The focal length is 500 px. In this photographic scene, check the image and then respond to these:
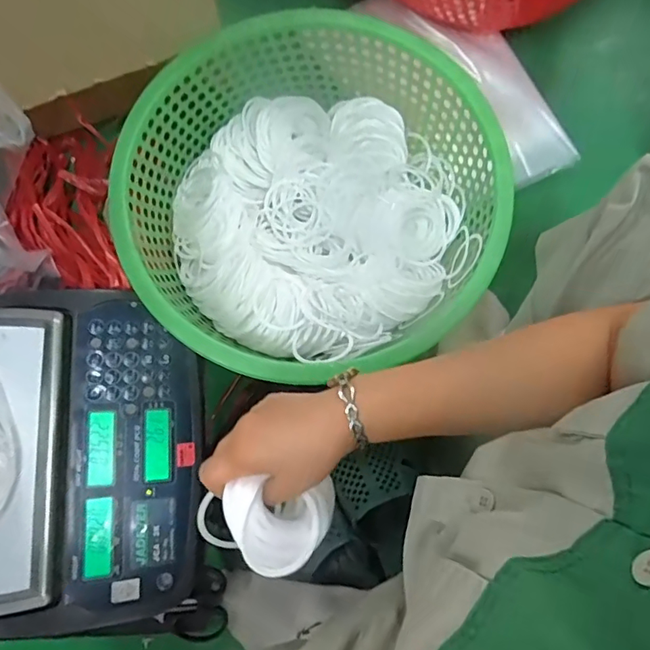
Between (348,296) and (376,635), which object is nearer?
(376,635)

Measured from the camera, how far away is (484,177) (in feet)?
1.890

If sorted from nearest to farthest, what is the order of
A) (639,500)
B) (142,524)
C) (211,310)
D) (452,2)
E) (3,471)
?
(639,500), (3,471), (142,524), (211,310), (452,2)

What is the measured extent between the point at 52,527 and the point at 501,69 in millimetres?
802

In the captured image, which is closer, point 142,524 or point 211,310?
point 142,524

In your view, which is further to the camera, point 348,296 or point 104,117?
point 104,117

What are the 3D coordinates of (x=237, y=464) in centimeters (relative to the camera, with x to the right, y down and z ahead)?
(-6.2, 9.9, 35.5)

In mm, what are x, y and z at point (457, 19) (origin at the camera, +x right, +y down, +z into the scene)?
(185, -427, 698)

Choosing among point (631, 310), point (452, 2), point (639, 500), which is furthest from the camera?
point (452, 2)

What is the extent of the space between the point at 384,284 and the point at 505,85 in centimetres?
36.6

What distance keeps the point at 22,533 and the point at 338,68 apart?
0.635 m

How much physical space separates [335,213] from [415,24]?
0.340 m

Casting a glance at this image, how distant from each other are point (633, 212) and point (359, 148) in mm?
366

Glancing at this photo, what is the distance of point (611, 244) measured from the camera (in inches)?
14.97

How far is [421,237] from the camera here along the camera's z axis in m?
0.631

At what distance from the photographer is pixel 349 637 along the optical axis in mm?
353

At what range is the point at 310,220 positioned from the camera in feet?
2.174

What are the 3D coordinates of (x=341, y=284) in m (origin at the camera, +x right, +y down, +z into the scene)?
(0.019, -0.048, 0.596)

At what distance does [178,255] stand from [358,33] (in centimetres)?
33.9

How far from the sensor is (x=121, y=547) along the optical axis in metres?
0.512

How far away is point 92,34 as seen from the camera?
0.537m

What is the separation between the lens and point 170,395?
0.563m

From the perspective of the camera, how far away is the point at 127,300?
0.561 m
